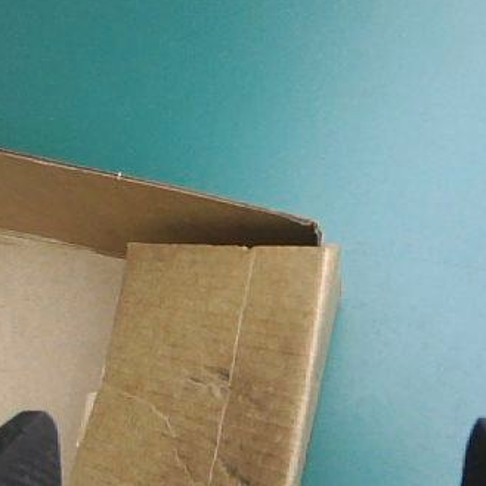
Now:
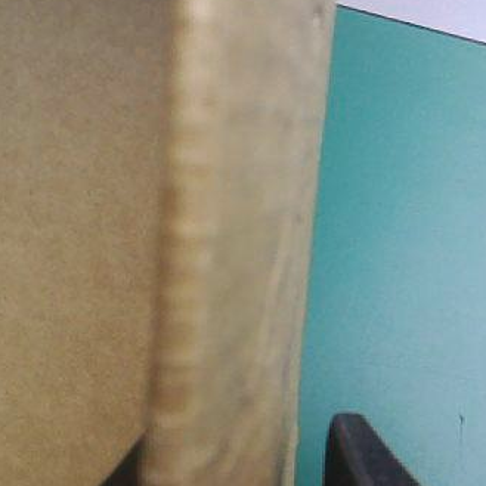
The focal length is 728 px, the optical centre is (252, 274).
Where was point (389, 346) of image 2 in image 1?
[419, 235]
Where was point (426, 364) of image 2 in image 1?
[461, 254]
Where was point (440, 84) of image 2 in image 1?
out of view
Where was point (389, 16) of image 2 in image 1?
out of view
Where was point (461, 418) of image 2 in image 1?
out of view
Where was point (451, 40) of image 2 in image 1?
out of view
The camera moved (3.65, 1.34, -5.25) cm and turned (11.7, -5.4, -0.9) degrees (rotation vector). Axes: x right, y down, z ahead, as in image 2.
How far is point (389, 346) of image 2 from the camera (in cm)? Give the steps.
Same point in image 1: (419, 235)
Lens distortion: small
Without the rotation = (419, 235) rotated by (-11.7, 5.4, 0.9) degrees = (495, 389)
Shift in x = 495 − 389 = 106 px
Pixels from centre = 495 − 252 = 243 px
Depth = (focal length × move right − pixels from centre × move ahead) ÷ shift = (728 × 3.65 − 243 × (-5.25)) ÷ 106 = (2657.2 − (-1275.75)) ÷ 106 = 3932.95 ÷ 106 = 37.1 cm
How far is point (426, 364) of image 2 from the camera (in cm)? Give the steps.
Same point in image 1: (461, 254)
Lens distortion: small
Without the rotation = (461, 254) rotated by (-11.7, 5.4, 0.9) degrees = (541, 410)
Shift in x = 541 − 426 = 115 px
Pixels from centre = 541 − 252 = 289 px
Depth = (focal length × move right − pixels from centre × move ahead) ÷ shift = (728 × 3.65 − 289 × (-5.25)) ÷ 115 = (2657.2 − (-1517.25)) ÷ 115 = 4174.45 ÷ 115 = 36.3 cm
